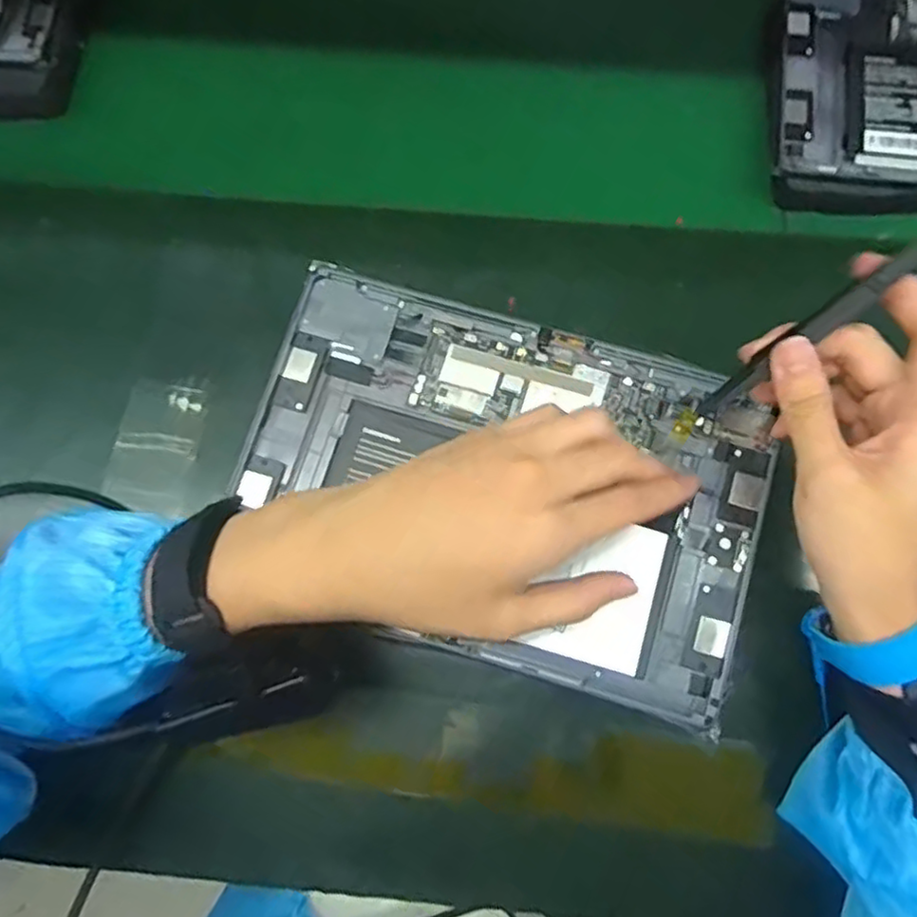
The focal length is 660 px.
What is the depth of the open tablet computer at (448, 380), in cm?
33.1
